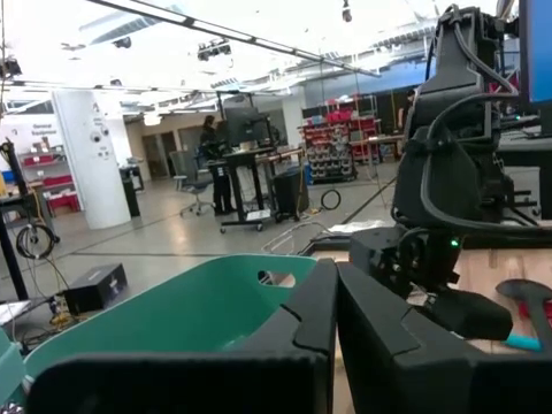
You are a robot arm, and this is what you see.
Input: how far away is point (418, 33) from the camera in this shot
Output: 4.925m.
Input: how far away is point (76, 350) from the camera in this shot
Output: 0.293m.
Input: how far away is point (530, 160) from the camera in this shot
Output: 0.809m.
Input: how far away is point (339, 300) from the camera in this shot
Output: 0.086m.
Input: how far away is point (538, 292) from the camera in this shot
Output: 0.383m.
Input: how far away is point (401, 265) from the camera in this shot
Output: 0.303m.
